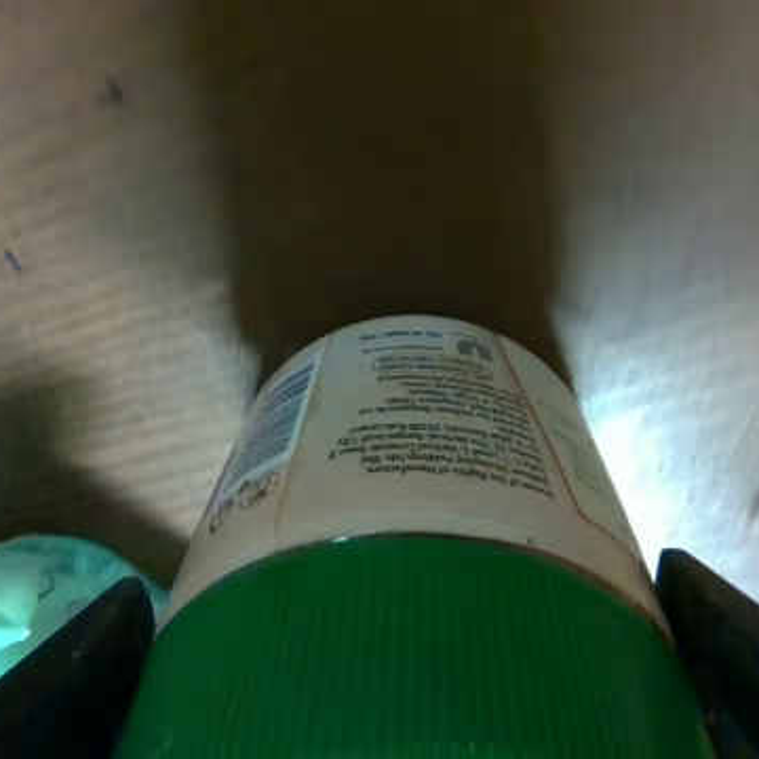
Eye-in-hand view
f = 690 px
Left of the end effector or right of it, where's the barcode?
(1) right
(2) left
(2)
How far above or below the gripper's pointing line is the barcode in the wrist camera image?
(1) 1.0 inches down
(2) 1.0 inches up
(2)
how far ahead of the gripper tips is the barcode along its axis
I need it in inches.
0.4 inches
